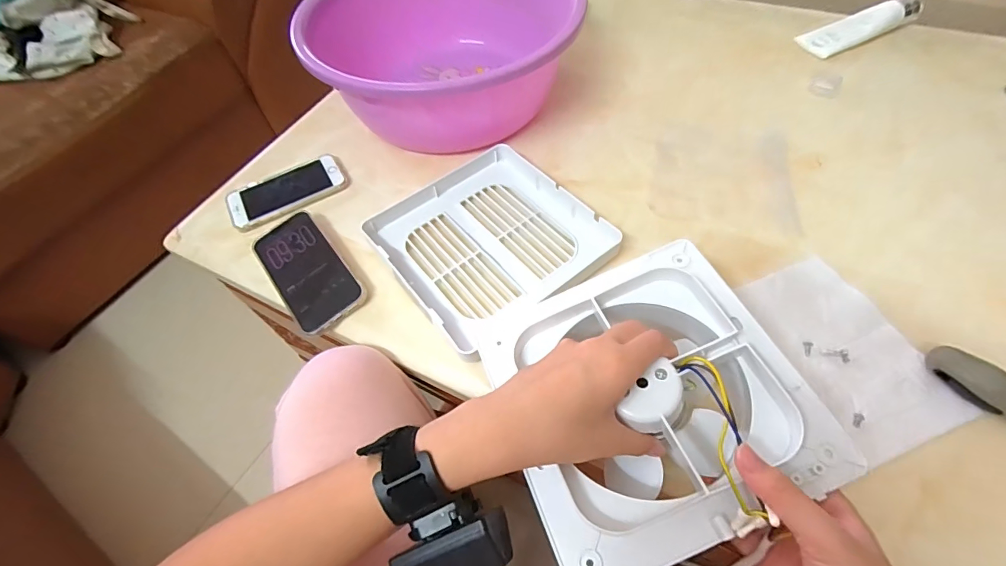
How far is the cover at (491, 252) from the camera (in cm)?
47.8
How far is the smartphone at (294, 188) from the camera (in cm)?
55.9
